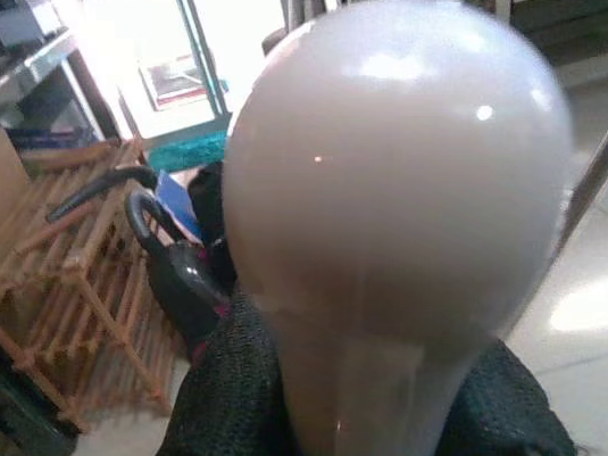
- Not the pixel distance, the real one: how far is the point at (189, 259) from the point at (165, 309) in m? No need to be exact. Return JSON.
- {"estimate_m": 0.12}
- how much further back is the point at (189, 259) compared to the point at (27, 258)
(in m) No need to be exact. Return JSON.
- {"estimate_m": 0.18}
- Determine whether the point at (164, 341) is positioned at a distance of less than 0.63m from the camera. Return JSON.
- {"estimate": false}
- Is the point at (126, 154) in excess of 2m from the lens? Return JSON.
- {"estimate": false}
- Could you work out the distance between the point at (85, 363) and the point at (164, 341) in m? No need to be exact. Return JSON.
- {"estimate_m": 0.17}
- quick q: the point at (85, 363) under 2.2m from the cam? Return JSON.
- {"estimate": true}
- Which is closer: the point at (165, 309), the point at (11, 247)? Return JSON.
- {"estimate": "point at (11, 247)"}
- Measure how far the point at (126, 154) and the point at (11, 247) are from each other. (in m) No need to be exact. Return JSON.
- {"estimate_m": 0.34}
